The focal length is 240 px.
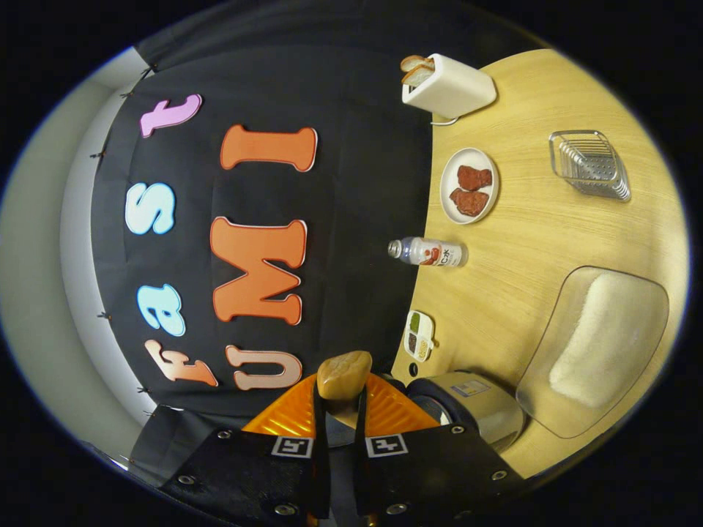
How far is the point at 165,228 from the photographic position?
547mm

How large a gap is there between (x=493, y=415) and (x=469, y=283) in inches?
13.22

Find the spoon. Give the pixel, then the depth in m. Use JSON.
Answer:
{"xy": [343, 375], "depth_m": 0.093}

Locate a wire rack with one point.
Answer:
[589, 162]

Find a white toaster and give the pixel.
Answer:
[448, 86]

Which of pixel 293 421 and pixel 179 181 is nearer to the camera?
pixel 293 421

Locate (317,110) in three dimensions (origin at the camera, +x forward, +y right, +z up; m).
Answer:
(0.537, -0.090, 0.507)

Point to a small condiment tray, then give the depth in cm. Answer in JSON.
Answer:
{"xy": [419, 335], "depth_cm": 66.5}

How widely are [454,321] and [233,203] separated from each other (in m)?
0.688

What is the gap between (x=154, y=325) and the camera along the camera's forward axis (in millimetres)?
620

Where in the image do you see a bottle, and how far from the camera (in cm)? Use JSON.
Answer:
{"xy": [430, 253], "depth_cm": 47.2}

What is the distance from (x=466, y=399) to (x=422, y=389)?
0.277 feet

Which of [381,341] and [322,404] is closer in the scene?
[322,404]

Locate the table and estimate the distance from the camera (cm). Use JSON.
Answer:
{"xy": [525, 249], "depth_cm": 32.6}

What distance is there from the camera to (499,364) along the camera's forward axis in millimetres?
352

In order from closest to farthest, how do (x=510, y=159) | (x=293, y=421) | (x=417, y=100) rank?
(x=293, y=421)
(x=510, y=159)
(x=417, y=100)

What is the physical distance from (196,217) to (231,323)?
403 millimetres

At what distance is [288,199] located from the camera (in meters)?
0.608

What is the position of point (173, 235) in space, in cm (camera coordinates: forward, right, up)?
(56.0, -54.3, 10.3)

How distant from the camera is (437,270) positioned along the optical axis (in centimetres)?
62.1

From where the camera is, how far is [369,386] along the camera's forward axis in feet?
0.338

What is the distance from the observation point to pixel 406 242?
0.475 meters

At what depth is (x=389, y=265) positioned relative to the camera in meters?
0.723
